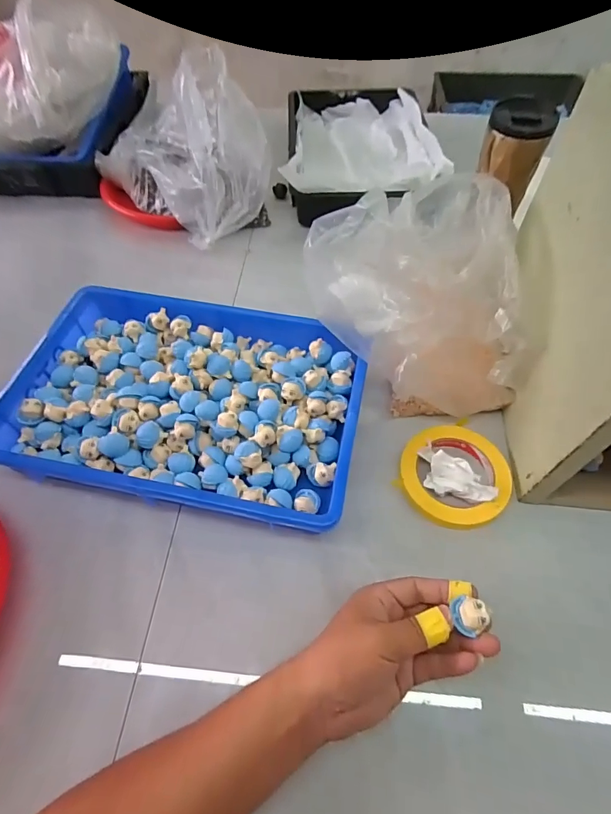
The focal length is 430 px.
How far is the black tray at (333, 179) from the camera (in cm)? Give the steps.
Endpoints: (286, 164), (452, 165)
Physical size ≈ 29.5 cm
Size in the image = √((452 − 286)² + (165 − 164)²) = 166 px
Depth = focal length × physical size ÷ size in the image = 430 × 29.5 ÷ 166 = 76.4 cm
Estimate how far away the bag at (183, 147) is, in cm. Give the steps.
Endpoints: (221, 50), (110, 181)
Physical size ≈ 25.7 cm
Size in the image = √((221 − 110)² + (181 − 50)²) = 172 px
Depth = focal length × physical size ÷ size in the image = 430 × 25.7 ÷ 172 = 64.2 cm
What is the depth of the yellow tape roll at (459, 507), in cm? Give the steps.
Endpoints: (399, 476), (512, 477)
Physical size ≈ 11.9 cm
Size in the image = √((512 − 399)² + (477 − 476)²) = 113 px
Depth = focal length × physical size ÷ size in the image = 430 × 11.9 ÷ 113 = 45.3 cm
